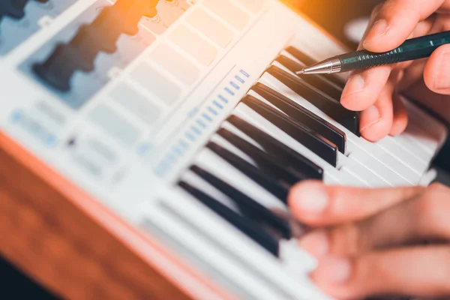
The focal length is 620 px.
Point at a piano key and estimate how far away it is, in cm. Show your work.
Pixel: (354, 141)
Opposite edges: (264, 75), (409, 183)
Apparent span = sqrt((409 - 264)**2 + (183 - 75)**2) = 181 px
Actual span ~ 9.4 cm
Distance from the camera = focal length * actual span / apparent span = 620 * 9.4 / 181 = 32.2 cm
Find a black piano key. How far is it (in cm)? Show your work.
Pixel: (247, 204)
Opposite edges: (192, 166), (291, 235)
Apparent span = sqrt((291 - 192)**2 + (235 - 166)**2) = 121 px
Actual span ~ 5.3 cm
Distance from the camera = focal length * actual span / apparent span = 620 * 5.3 / 121 = 27.2 cm
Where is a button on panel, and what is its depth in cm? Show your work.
Pixel: (114, 124)
Opposite edges: (93, 109), (136, 140)
Apparent span = sqrt((136 - 93)**2 + (140 - 109)**2) = 53 px
Actual span ~ 2.3 cm
Distance from the camera = focal length * actual span / apparent span = 620 * 2.3 / 53 = 26.9 cm
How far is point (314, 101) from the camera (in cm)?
32.7
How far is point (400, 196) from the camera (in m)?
0.263
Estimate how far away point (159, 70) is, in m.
0.285
